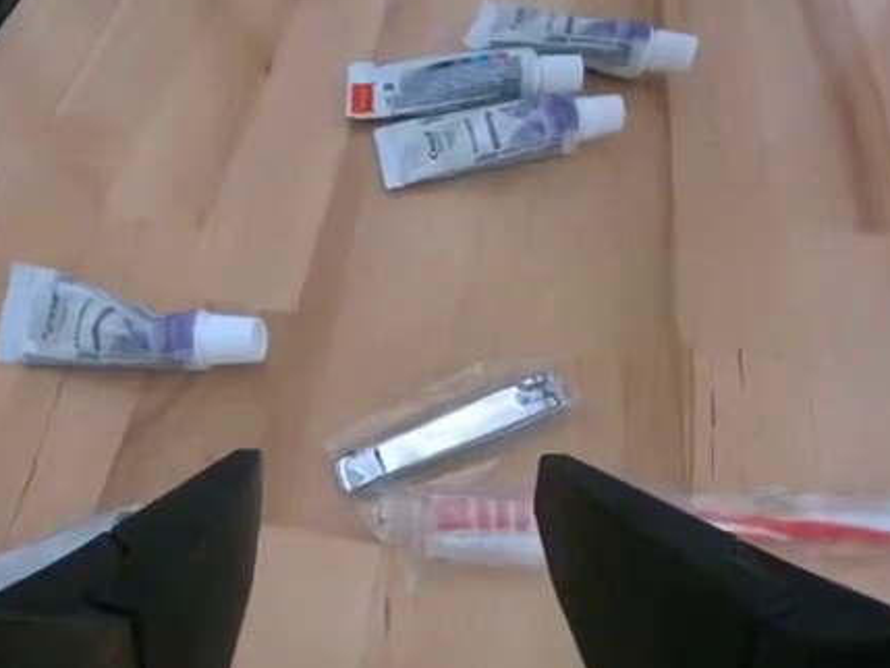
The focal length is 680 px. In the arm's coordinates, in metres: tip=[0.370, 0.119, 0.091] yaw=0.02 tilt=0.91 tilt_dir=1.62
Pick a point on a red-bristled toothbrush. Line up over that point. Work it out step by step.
Red-bristled toothbrush: pixel (826, 532)
Where the gripper would land: (399, 608)
Gap right in the picture ≈ 0.129 m
Gap up in the picture ≈ 0.020 m
Picture right, in the arm's axes = (cos(yaw), sin(yaw)) = (cos(0.02), sin(0.02)) = (1.000, 0.020)
Picture up, in the arm's axes = (-sin(yaw), cos(yaw)) = (-0.020, 1.000)
Move = gap right * picture right + gap up * picture up = 0.129 * (1.000, 0.020) + 0.020 * (-0.020, 1.000) = (0.129, 0.023) m
New position = tip + move = (0.370, 0.119) + (0.129, 0.023) = (0.499, 0.142) m
Length of the move = sqrt(0.129^2 + 0.023^2) = 0.131 m
Lined up already (within 0.02 m)? 0.131 >= 0.02, so no
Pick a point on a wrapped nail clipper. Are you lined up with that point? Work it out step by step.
Wrapped nail clipper: pixel (449, 428)
Where the gripper would land: (399, 608)
Gap right in the picture ≈ 0.017 m
Gap up in the picture ≈ 0.053 m
Picture right, in the arm's axes = (cos(yaw), sin(yaw)) = (cos(0.02), sin(0.02)) = (1.000, 0.020)
Picture up, in the arm's axes = (-sin(yaw), cos(yaw)) = (-0.020, 1.000)
Move = gap right * picture right + gap up * picture up = 0.017 * (1.000, 0.020) + 0.053 * (-0.020, 1.000) = (0.016, 0.053) m
New position = tip + move = (0.370, 0.119) + (0.016, 0.053) = (0.386, 0.172) m
Length of the move = sqrt(0.016^2 + 0.053^2) = 0.055 m
Lined up (within 0.02 m)? 0.055 >= 0.02, so no
